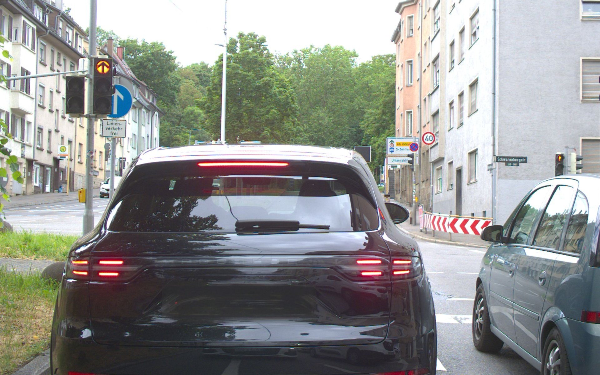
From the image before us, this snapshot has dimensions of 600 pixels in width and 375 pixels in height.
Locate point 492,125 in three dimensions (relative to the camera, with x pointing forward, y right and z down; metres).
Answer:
(39.42, 7.14, -2.13)

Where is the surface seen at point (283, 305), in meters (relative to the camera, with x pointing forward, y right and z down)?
(4.86, -0.06, 0.55)

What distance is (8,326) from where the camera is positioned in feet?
30.4

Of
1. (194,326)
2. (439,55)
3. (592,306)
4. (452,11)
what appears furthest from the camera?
(439,55)

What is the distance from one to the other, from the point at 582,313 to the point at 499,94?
32.4 m

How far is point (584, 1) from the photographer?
36.2 meters

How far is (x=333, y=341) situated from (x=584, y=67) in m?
32.9

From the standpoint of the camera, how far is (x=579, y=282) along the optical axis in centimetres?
640

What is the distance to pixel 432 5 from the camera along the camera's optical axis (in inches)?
2380

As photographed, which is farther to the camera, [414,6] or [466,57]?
[414,6]

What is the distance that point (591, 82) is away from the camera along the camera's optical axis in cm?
3602

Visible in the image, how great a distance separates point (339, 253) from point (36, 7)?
7056 cm

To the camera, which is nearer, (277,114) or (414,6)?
(277,114)

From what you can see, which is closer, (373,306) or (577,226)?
(373,306)

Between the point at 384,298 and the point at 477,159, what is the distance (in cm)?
3855

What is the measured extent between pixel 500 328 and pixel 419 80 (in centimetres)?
5675

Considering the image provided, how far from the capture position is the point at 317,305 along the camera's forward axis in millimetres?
4719

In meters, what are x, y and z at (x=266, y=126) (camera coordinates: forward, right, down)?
(63.17, -1.89, -3.35)

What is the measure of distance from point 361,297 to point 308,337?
367mm

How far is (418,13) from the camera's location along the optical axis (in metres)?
65.0

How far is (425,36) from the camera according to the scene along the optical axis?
210 feet

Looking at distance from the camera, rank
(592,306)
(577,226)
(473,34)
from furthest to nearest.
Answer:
(473,34)
(577,226)
(592,306)

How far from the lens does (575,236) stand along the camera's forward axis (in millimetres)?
7011
